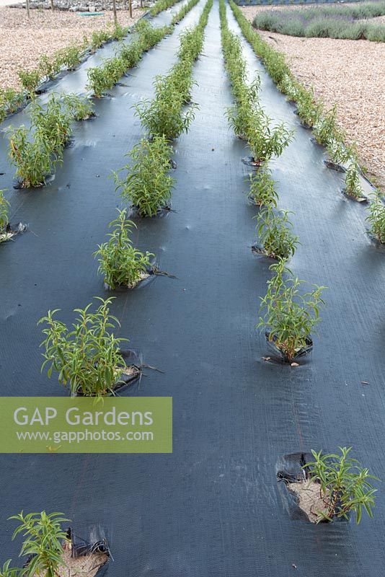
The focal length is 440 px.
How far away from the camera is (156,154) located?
4156 millimetres

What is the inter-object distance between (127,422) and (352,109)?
24.8ft

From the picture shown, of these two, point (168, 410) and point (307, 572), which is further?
point (168, 410)

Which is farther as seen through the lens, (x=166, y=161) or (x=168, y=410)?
(x=166, y=161)

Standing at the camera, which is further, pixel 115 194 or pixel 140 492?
pixel 115 194

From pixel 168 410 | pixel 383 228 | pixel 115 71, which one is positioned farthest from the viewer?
pixel 115 71

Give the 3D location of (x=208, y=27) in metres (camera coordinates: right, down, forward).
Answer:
(0.55, -8.82, 15.05)

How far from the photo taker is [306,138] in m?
5.85

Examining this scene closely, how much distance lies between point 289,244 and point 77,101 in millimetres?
3493

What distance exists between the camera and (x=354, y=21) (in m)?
17.9

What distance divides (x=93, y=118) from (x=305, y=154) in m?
2.72

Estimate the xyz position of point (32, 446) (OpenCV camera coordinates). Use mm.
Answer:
(-736, 726, 2041)

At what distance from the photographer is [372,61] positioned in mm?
11758

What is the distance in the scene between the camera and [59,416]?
2166 millimetres

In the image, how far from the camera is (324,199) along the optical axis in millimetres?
4344

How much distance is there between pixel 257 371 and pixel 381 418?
2.18ft

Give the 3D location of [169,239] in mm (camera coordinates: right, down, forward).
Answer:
(-181, -394, 3547)

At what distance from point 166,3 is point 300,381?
20.1m

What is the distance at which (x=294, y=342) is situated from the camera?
2.54m

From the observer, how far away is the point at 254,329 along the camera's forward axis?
274 cm

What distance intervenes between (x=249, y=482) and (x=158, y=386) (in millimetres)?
680

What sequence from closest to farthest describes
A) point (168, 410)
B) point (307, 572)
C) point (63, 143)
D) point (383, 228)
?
1. point (307, 572)
2. point (168, 410)
3. point (383, 228)
4. point (63, 143)

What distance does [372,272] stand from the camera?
11.0 ft
